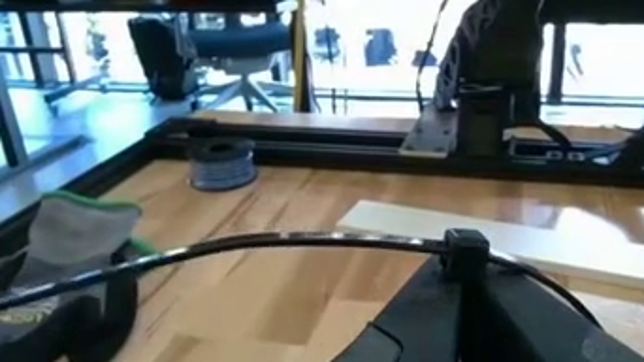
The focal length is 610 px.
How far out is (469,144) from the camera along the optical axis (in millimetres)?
592

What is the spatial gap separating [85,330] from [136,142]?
321mm

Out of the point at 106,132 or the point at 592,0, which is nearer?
the point at 592,0

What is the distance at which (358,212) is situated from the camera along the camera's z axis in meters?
0.53

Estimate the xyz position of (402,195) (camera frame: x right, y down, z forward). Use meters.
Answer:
(0.076, 0.013, 0.564)

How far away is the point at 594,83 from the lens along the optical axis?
2.97m

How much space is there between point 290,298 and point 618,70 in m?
2.99

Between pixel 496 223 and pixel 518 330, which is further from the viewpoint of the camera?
pixel 496 223

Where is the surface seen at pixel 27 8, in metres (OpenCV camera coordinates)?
(-0.956, -0.568, 2.146)

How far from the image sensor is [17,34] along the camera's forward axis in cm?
369.3

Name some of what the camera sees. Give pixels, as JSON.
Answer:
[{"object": "thin dark strand", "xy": [253, 242]}]

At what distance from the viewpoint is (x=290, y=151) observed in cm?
64.8

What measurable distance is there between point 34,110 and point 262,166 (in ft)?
11.38

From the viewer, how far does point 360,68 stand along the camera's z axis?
3.27 metres

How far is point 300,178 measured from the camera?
0.62 metres

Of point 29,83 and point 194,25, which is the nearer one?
point 194,25

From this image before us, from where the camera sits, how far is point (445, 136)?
2.082 feet

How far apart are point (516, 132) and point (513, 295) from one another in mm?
581
